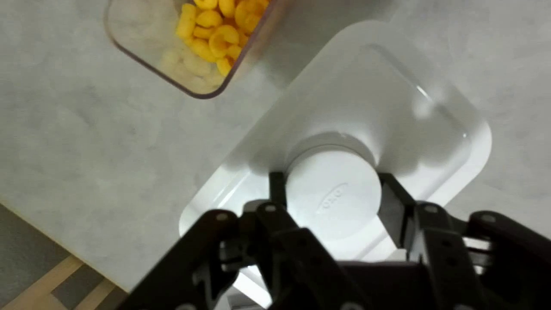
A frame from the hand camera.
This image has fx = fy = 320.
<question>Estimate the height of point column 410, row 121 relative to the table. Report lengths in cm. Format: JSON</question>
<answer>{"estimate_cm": 22}</answer>
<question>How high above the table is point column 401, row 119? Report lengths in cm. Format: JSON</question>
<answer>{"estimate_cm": 22}</answer>
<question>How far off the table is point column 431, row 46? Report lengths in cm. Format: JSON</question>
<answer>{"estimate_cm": 0}</answer>
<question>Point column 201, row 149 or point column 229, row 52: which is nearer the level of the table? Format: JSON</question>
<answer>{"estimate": "point column 201, row 149"}</answer>
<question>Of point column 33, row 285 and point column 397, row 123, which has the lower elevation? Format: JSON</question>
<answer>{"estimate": "point column 33, row 285"}</answer>
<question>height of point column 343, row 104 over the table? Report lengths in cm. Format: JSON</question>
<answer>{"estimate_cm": 22}</answer>
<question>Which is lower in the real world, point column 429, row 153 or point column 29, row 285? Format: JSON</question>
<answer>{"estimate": "point column 29, row 285"}</answer>
